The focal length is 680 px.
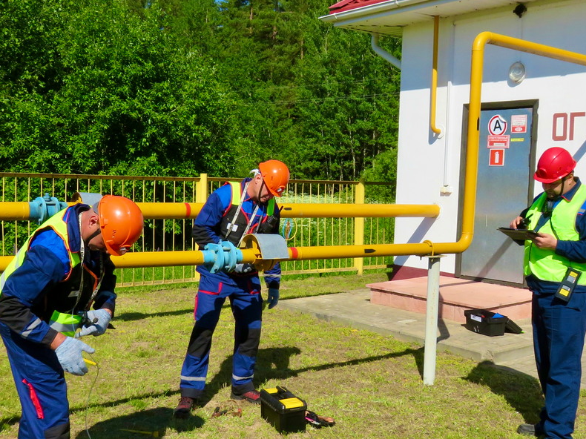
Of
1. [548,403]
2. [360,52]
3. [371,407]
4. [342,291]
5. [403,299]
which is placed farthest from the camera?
[360,52]

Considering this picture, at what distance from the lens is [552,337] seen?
15.3ft

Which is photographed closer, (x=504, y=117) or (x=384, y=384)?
(x=384, y=384)

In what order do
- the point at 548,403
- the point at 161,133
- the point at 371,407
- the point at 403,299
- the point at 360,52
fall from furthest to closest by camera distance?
1. the point at 360,52
2. the point at 161,133
3. the point at 403,299
4. the point at 371,407
5. the point at 548,403

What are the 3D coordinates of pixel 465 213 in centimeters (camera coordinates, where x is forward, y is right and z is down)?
(610, 153, -5)

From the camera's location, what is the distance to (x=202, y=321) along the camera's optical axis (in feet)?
17.2

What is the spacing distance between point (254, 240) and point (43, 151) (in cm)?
1474

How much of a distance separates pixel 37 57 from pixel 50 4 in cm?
303

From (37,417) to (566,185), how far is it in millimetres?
3697

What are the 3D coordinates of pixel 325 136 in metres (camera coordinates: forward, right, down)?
(34.78, 1.63, -4.19)

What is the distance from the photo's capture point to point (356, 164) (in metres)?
35.3

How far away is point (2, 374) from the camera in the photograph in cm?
616

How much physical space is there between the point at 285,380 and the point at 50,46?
63.2 feet

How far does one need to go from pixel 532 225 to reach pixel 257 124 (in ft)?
111

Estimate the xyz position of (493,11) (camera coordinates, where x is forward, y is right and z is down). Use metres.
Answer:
(9.42, 2.73, -2.83)

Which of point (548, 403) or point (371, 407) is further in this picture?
point (371, 407)

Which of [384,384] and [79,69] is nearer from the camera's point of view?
[384,384]

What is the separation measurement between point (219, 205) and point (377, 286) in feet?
15.4

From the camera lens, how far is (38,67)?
72.3 ft

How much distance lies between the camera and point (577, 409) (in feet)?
17.9

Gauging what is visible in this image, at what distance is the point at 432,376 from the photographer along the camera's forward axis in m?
6.18

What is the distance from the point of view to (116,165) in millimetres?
18352

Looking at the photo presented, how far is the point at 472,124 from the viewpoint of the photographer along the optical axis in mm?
5899
